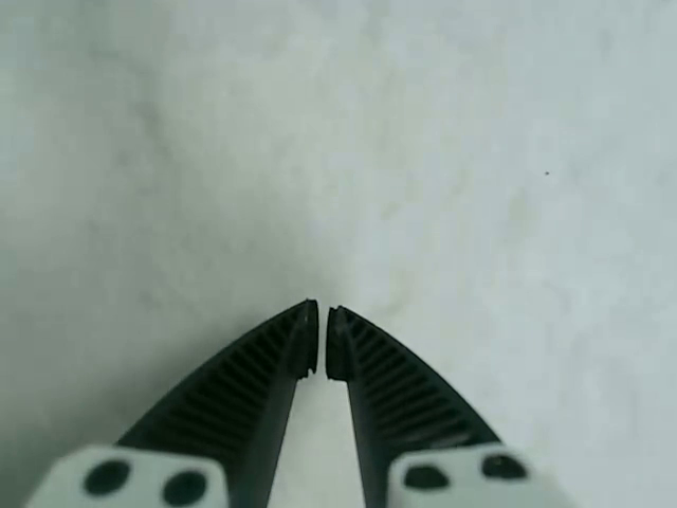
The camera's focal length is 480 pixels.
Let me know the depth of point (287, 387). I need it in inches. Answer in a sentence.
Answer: It's 4.4 inches away.
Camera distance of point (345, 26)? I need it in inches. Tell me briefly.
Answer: Depth: 5.8 inches.
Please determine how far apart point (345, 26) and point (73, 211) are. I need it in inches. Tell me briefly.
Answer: 3.8 inches or so.
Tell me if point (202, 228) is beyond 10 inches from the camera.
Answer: Nope
